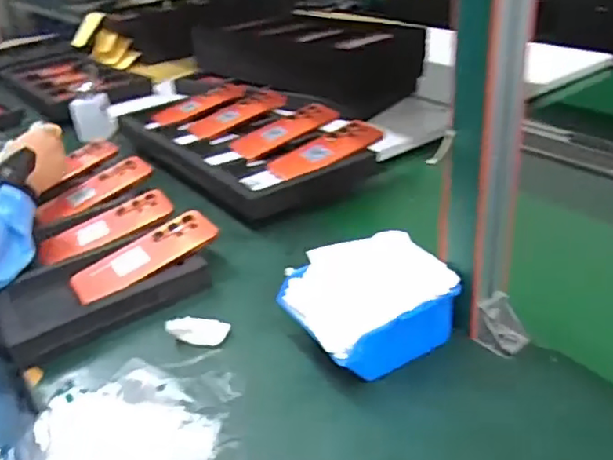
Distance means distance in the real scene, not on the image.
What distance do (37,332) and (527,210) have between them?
0.68m

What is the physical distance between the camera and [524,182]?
920 mm

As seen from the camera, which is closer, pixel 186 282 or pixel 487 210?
pixel 487 210

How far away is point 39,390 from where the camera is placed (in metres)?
0.60

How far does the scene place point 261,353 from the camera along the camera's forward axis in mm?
606

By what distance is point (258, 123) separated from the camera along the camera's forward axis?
3.282 ft

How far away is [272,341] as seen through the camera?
62.0cm

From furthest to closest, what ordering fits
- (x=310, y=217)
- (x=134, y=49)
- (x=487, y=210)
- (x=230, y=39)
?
(x=134, y=49), (x=230, y=39), (x=310, y=217), (x=487, y=210)

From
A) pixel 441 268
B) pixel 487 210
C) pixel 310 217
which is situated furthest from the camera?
pixel 310 217

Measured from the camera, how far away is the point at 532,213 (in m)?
0.92

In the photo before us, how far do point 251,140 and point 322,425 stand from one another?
1.750ft

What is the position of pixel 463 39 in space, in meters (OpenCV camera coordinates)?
(0.119, -0.144, 0.464)

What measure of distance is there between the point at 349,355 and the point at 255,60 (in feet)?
3.03

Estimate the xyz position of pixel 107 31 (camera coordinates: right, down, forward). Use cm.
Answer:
(-49.4, -49.0, 152.2)

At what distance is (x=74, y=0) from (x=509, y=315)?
2566 mm

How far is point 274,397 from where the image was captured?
1.817 ft

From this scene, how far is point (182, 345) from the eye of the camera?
24.83 inches

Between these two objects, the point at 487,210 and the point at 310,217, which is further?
the point at 310,217

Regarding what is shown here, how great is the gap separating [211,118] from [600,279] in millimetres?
659

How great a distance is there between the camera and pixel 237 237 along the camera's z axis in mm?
774

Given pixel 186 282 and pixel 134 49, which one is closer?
pixel 186 282

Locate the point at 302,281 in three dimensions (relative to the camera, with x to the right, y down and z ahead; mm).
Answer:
(-3, 50, 594)

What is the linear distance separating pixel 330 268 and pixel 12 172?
1.398 ft
